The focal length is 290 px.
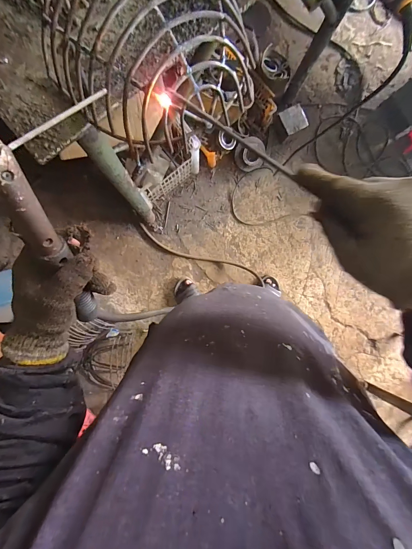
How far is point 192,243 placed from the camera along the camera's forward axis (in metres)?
1.26

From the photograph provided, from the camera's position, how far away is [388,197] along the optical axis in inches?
8.00

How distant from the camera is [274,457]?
180 millimetres

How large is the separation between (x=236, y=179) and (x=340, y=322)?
0.82 metres

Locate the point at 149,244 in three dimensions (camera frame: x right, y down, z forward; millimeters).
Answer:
(-248, -131, 1262)

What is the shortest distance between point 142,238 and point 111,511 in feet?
3.81

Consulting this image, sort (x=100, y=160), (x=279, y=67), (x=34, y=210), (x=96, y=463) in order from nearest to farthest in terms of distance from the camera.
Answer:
(x=96, y=463) → (x=34, y=210) → (x=100, y=160) → (x=279, y=67)

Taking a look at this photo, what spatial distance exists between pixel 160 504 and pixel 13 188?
0.807 feet

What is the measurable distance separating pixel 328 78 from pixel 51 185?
4.152 ft

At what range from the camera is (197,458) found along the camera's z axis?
0.597 ft

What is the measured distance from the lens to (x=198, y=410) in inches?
8.30

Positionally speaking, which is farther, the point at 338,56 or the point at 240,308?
the point at 338,56

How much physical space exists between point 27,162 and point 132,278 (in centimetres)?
59.9

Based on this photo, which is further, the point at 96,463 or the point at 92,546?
the point at 96,463

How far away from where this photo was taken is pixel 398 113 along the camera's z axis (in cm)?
120.9

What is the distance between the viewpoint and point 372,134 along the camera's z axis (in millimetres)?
1288

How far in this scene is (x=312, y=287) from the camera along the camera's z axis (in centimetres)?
129.9

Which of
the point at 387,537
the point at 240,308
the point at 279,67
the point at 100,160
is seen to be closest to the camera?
the point at 387,537

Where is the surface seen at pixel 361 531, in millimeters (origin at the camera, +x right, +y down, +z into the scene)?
(77, 128, 141)

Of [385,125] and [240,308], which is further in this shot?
[385,125]

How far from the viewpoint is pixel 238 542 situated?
0.14 meters

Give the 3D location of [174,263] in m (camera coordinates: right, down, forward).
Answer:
(-0.138, -0.049, 1.265)

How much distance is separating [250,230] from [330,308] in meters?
0.52
